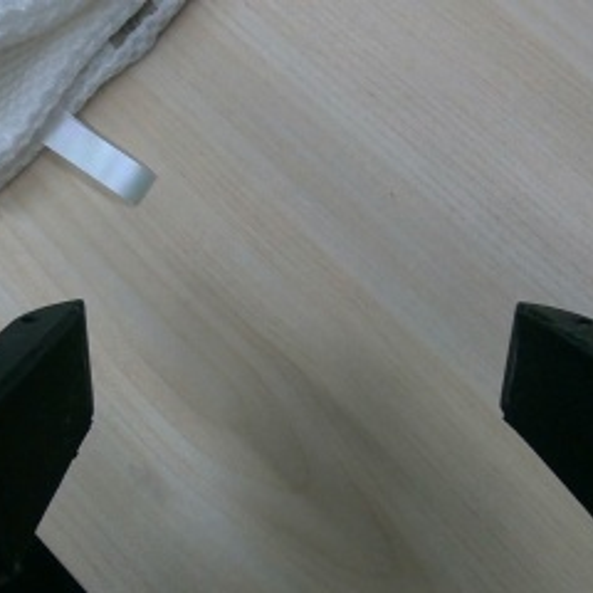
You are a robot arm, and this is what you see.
- Give me the longest visible dimension of the small white loop tag.
- Approximately 3.3 cm.
- Compute the depth of the small white loop tag in camera coordinates.
- The small white loop tag sits about 15.1 cm away.
- What gripper opening do I need for the small white loop tag?
- Something like 1.1 cm.
